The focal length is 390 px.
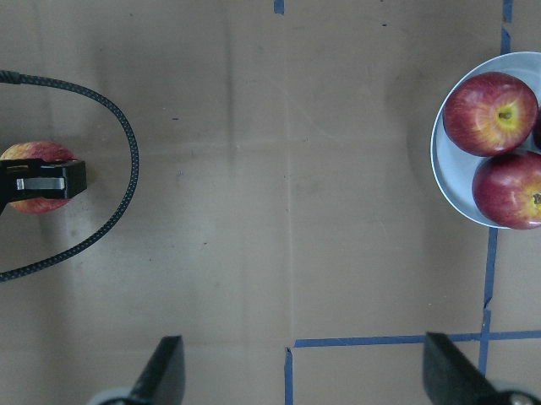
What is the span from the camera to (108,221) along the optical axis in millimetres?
438

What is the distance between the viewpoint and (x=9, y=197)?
0.302 metres

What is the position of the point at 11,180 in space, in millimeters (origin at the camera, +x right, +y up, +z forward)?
(-201, 18, 302)

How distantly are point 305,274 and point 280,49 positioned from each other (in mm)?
249

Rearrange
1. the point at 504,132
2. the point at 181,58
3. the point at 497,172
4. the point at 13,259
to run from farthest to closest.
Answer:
the point at 13,259 → the point at 181,58 → the point at 497,172 → the point at 504,132

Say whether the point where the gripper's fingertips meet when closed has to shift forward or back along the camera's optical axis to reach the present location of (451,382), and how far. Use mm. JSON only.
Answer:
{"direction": "back", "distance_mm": 39}

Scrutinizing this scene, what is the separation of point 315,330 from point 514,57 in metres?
0.362

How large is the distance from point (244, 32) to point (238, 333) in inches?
13.31

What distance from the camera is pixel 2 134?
42.4 centimetres

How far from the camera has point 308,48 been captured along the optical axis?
16.04 inches

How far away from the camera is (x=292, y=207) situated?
43.9 cm

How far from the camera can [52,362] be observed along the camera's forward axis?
0.472 meters

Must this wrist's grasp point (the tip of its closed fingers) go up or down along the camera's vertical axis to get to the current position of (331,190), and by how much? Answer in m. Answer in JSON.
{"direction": "up", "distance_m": 0.073}

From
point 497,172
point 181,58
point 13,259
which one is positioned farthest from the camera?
point 13,259

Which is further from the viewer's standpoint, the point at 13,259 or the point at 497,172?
the point at 13,259

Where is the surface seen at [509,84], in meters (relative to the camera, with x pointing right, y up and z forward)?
(0.213, 0.107, 0.350)

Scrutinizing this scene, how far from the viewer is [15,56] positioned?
409 millimetres

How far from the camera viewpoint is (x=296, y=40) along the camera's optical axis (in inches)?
15.99

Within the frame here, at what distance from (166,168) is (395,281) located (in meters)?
0.291

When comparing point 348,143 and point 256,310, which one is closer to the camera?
point 348,143

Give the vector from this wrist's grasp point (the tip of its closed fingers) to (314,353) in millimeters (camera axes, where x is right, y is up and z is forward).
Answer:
(39, -124, 312)

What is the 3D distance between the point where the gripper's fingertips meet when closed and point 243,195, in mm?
287

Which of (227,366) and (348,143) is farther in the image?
(227,366)

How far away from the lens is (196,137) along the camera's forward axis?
1.392 feet

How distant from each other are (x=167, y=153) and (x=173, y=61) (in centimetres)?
9.6

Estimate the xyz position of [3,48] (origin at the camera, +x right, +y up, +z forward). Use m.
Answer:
(-0.280, 0.163, 0.407)

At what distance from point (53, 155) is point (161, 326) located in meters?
0.227
